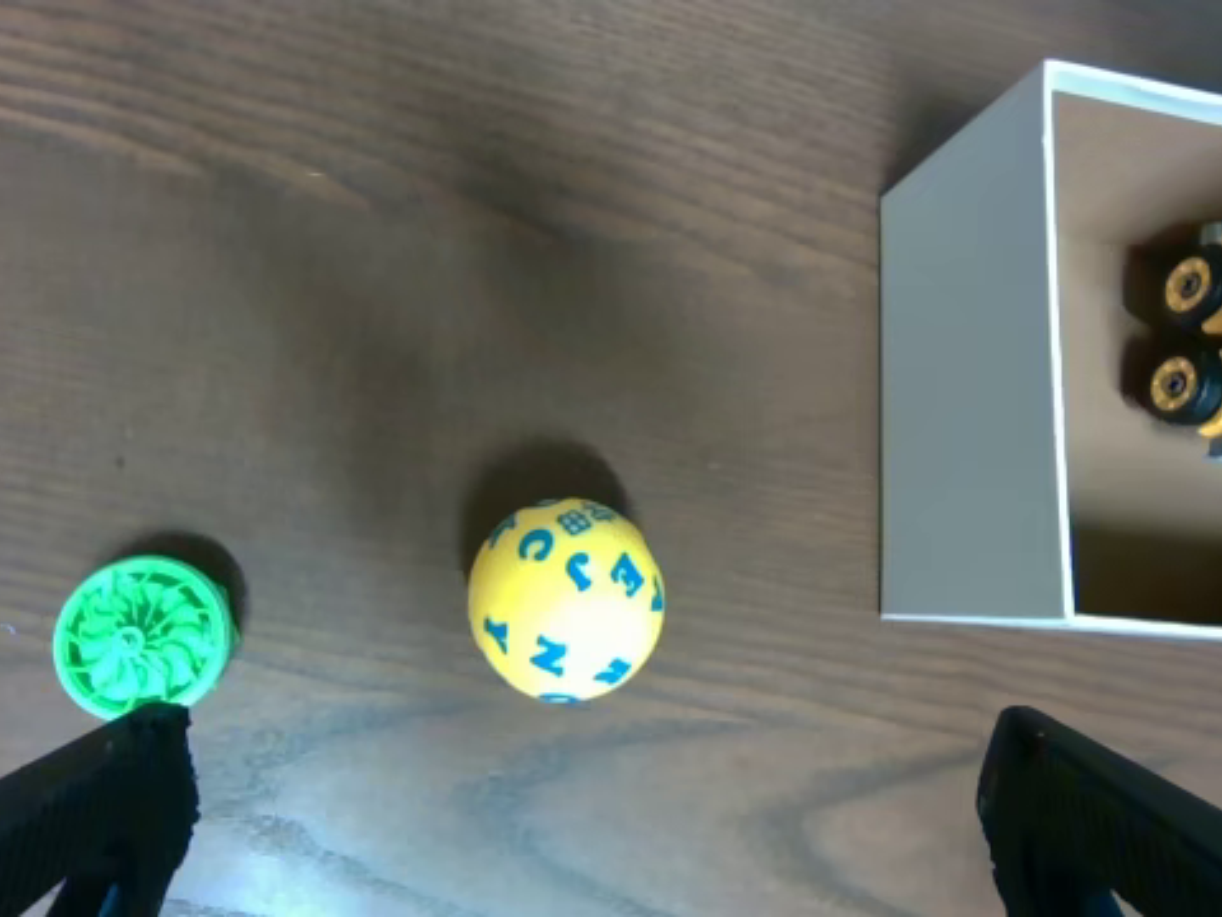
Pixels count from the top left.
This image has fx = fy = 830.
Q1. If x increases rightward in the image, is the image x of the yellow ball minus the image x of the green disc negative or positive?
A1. positive

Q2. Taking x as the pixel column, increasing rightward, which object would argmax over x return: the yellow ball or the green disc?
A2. the yellow ball

